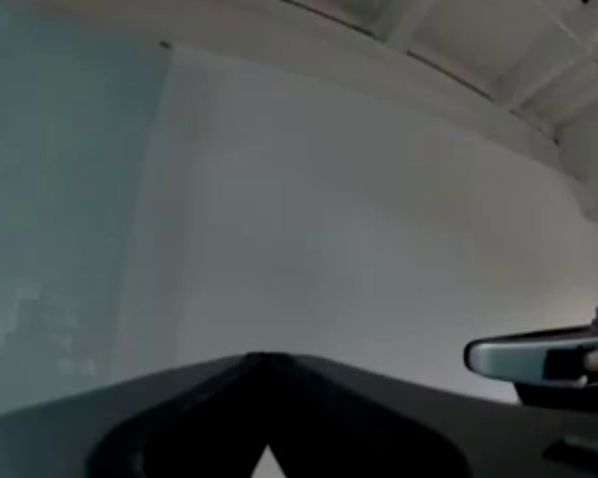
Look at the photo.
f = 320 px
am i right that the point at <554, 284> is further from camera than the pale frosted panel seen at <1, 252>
Yes
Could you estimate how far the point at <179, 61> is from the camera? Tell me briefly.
It's 1.33m away.
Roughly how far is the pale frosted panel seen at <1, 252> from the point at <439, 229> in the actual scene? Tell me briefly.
They're about 1.96m apart.
